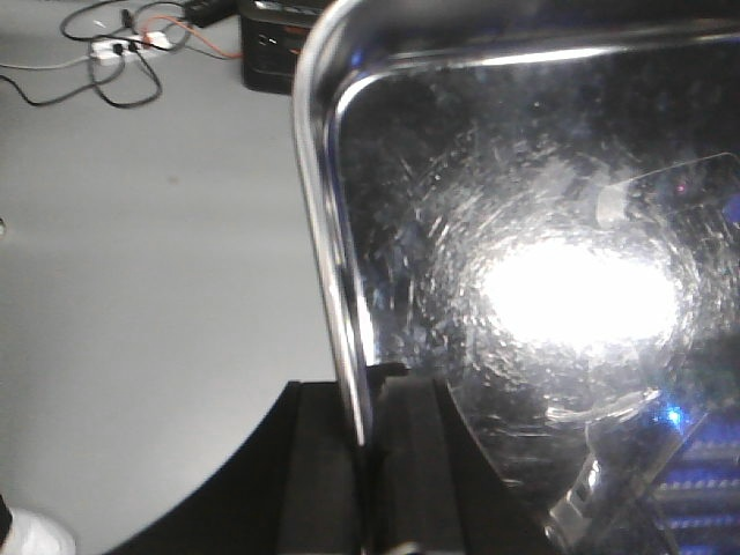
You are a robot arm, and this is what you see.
Using depth, how far is the silver tray @ 520,278 from the spot at 534,490? No need to be exact.
6 centimetres
Using depth, how far is the spot at 615,532 from the spot at 161,431? No need to be exact.
115 centimetres
Using depth, how far is the spot at 546,158 from the spot at 397,232? No need to be exact.
5 centimetres
Using depth, how far is the spot at 199,246 from the spot at 460,127? No need to be exact.
132 centimetres
What margin of depth does the spot at 161,431 have over the spot at 534,490? No need to be exact.
101 centimetres
